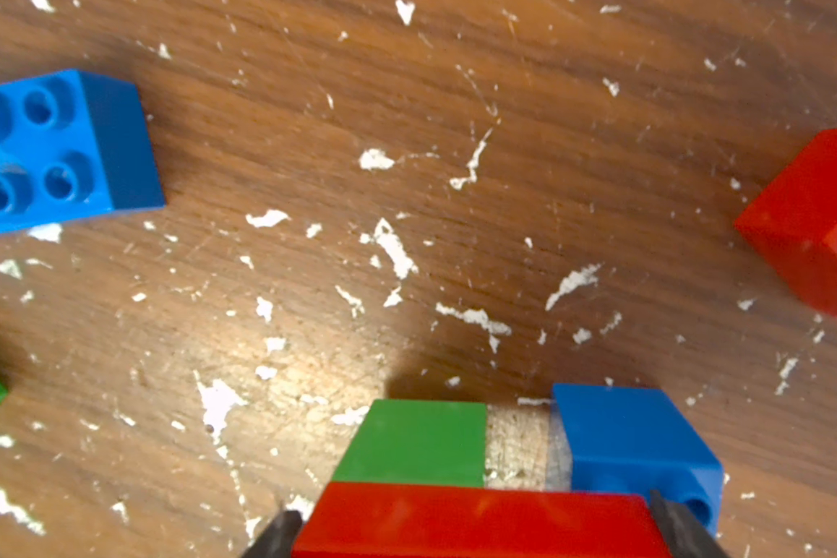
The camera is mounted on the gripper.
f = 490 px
Prompt: Suppose this picture is shown in an ordinary, unmirrored preview. Does the small blue brick near [10, 157] appear on the right or left side of the green square brick near [420, 441]?
A: right
B: left
Response: B: left

Prompt: From the middle of the image, which direction, right or left, should a sideways sweep go so that it meets the small blue brick near [10, 157] on its way to the border?
A: left
B: right
Response: A: left

Prompt: If a level laser beam moves upward across the image from its bottom, which of the green square brick near [420, 441] or the small blue brick near [10, 157] does it cross first?
A: the small blue brick
B: the green square brick
Response: B: the green square brick

